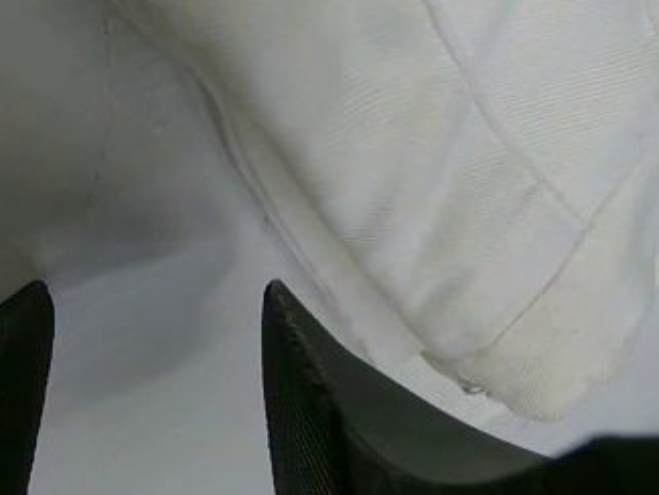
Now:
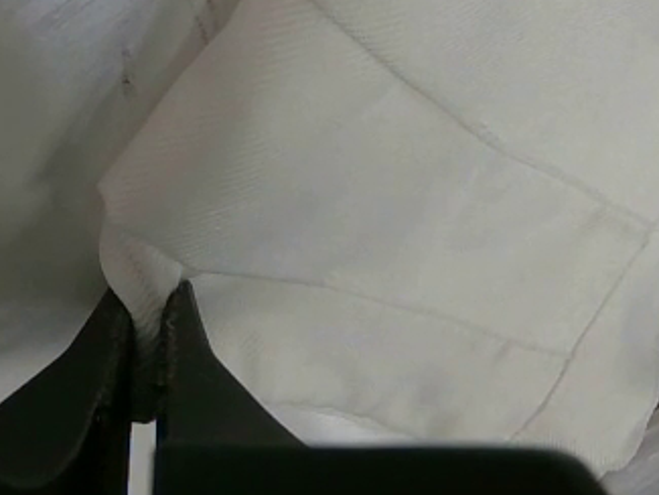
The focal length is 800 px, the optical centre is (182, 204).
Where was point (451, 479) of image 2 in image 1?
on the gripper
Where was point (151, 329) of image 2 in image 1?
on the gripper
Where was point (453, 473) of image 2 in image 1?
on the gripper
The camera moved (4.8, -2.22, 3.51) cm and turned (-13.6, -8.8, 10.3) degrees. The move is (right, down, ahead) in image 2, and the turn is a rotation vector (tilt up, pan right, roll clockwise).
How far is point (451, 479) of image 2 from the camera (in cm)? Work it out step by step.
Match in image 1: it moves with the camera, so can't triangulate
Depth by eye ≈ 3.3 cm
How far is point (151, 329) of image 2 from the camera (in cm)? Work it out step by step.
Match in image 1: it moves with the camera, so can't triangulate
Depth by eye ≈ 12.1 cm
